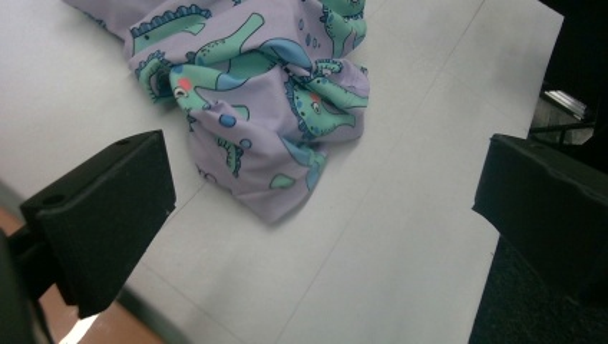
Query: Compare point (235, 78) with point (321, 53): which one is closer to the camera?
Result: point (235, 78)
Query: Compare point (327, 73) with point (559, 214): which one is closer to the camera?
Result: point (559, 214)
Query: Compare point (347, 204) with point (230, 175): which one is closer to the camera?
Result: point (230, 175)
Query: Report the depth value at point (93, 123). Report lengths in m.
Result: 0.200
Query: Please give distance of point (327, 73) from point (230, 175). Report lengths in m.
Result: 0.097
